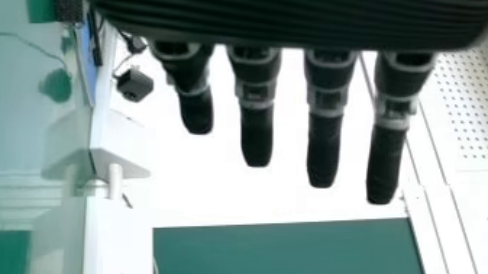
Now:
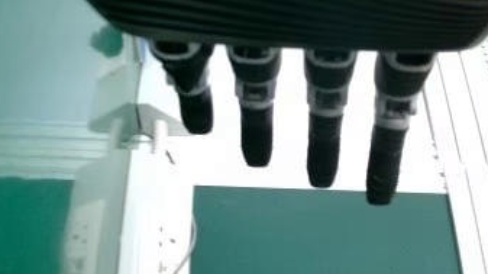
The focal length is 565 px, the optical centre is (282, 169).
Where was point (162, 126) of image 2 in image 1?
[117, 170]
